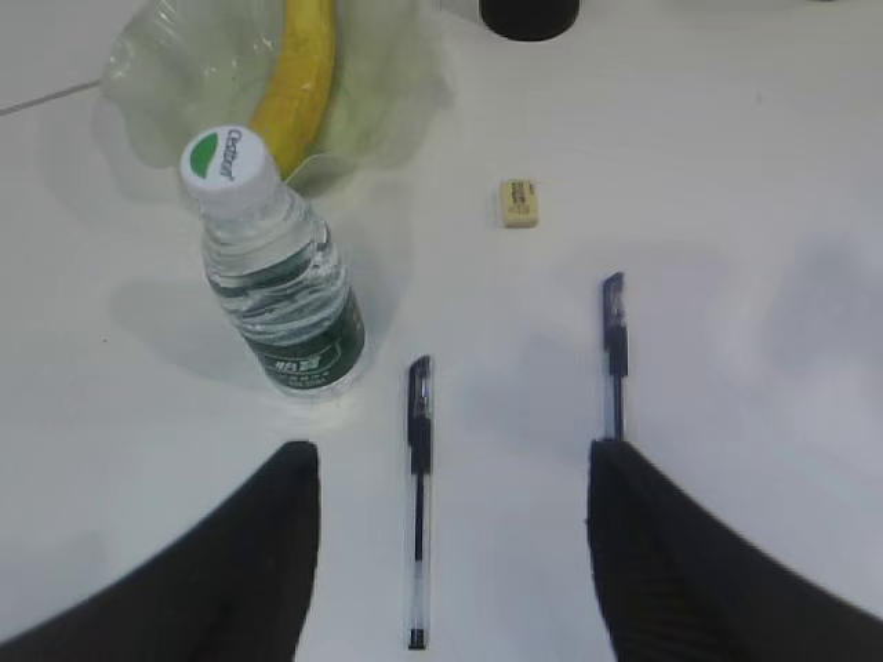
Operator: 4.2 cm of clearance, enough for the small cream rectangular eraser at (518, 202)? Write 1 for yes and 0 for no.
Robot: 1
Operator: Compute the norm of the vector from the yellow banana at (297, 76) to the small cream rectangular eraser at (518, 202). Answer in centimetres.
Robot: The actual distance between the yellow banana at (297, 76) and the small cream rectangular eraser at (518, 202) is close to 17.4 cm.
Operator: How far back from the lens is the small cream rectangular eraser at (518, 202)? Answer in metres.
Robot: Looking through the camera, the small cream rectangular eraser at (518, 202) is about 0.442 m away.
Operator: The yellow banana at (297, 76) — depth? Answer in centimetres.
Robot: Along the camera's viewing axis, the yellow banana at (297, 76) is 46.4 cm out.
